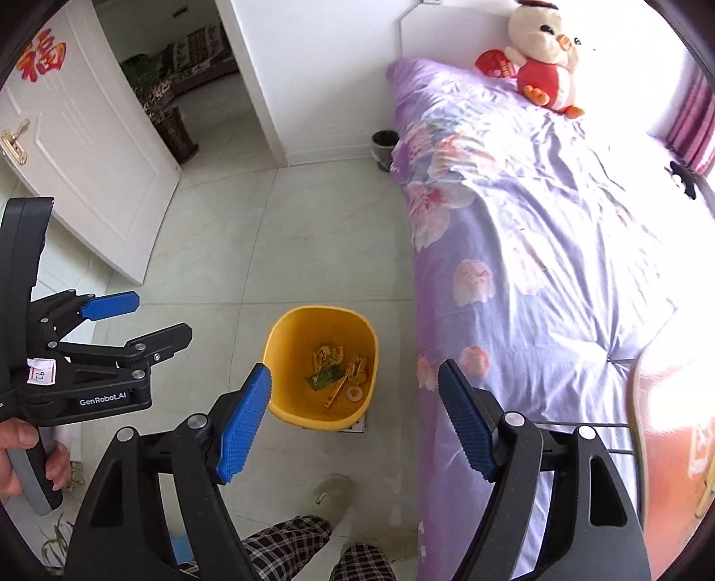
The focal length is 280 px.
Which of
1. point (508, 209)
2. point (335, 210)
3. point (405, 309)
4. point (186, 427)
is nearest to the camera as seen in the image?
point (186, 427)

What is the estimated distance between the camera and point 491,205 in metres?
0.43

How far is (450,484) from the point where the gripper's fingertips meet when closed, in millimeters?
305

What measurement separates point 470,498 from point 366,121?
4.416ft

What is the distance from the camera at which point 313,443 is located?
2.445 ft

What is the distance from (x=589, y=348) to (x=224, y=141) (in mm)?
2189

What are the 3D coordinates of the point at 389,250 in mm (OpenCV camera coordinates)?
(123, -167, 1019)

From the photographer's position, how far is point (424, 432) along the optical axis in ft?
1.29

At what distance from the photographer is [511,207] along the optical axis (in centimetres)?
44.4

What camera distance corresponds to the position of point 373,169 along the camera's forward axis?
1.23m

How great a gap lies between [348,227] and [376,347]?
2.340 ft

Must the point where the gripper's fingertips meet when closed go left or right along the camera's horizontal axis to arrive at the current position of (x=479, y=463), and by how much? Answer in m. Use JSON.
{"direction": "right", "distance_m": 0.039}

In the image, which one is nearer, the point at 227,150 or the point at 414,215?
the point at 414,215

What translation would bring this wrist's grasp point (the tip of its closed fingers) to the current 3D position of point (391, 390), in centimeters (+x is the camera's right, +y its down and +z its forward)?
(10.4, 25.5, 67.1)

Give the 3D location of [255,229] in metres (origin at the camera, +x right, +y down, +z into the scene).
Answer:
(-0.450, -0.288, 1.142)

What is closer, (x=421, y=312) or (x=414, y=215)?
(x=421, y=312)

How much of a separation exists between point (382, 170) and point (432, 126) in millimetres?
694

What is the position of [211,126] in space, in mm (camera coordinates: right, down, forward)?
(-1245, -1432, 1778)

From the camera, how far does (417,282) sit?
500 millimetres

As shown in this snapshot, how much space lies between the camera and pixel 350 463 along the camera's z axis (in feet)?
2.33

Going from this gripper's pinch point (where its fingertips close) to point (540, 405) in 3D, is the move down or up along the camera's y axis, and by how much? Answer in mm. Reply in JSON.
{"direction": "down", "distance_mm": 122}

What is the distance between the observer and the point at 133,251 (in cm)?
104.7

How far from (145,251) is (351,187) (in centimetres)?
113.7

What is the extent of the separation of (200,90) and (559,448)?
4418mm

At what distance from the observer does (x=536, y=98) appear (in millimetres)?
592

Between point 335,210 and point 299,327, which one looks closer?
point 299,327

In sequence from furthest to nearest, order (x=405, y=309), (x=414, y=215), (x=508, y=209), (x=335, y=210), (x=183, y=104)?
(x=183, y=104) → (x=335, y=210) → (x=405, y=309) → (x=414, y=215) → (x=508, y=209)
